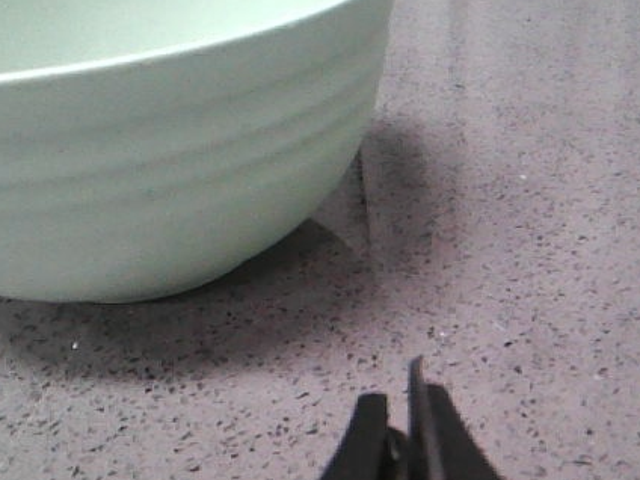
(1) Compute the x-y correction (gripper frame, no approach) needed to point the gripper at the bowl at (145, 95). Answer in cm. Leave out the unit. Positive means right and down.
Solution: [-5.8, -4.3]
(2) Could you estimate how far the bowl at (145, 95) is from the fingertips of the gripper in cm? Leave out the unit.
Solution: 10.0
